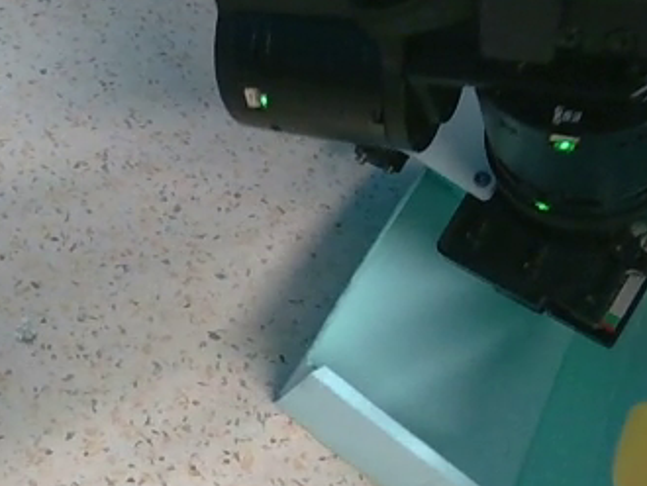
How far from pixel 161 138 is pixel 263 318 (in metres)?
0.094

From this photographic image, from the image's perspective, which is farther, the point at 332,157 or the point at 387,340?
the point at 332,157

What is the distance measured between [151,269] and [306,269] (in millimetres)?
68

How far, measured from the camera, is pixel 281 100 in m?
0.220

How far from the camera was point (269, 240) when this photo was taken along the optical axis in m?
0.337

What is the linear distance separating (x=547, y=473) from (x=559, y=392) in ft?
0.130

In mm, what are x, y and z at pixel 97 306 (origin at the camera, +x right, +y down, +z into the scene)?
(-89, 25, 295)

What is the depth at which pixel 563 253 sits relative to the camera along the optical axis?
0.277 metres

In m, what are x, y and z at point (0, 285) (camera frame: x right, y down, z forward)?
(-0.124, 0.017, 0.284)

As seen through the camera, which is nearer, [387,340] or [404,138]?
[404,138]

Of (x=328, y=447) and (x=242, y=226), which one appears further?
(x=242, y=226)

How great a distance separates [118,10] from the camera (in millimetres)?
362

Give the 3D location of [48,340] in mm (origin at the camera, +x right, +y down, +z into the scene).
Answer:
(-104, 37, 282)

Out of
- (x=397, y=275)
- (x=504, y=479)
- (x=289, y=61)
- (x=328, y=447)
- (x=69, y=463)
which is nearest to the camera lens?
(x=289, y=61)

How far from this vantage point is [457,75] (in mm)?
194

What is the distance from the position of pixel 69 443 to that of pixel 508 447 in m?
0.177

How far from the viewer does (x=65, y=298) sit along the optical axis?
292 millimetres

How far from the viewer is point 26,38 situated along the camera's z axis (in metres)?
0.335

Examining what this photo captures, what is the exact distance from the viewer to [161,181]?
1.083 ft

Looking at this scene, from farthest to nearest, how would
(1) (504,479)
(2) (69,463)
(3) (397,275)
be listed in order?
1. (3) (397,275)
2. (1) (504,479)
3. (2) (69,463)

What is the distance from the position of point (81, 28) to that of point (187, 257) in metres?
0.128

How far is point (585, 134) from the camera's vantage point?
188 millimetres

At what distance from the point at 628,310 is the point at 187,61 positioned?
0.724 feet
